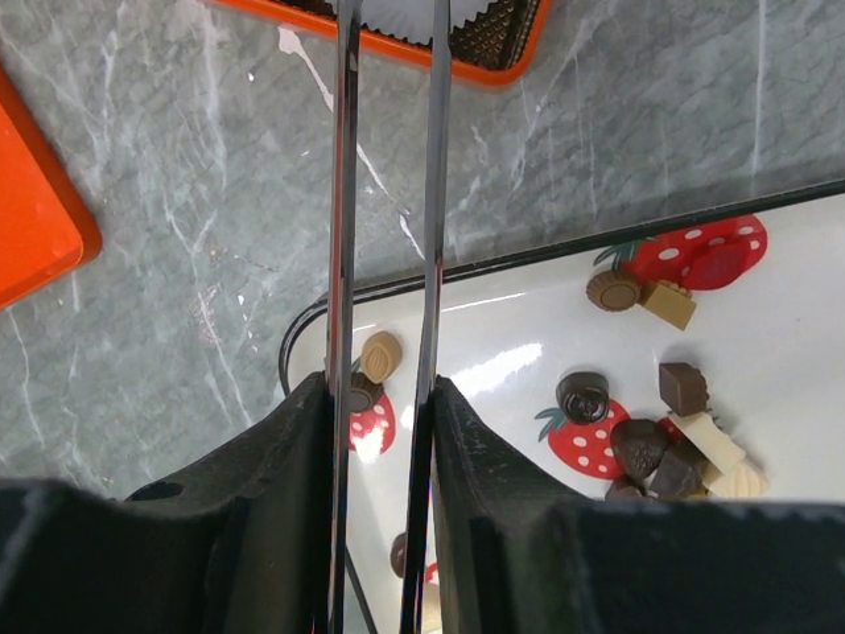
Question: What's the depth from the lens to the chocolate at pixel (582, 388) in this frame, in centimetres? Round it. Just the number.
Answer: 30

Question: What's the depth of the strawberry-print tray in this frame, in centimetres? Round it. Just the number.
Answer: 28

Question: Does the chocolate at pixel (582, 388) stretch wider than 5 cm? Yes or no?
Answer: no

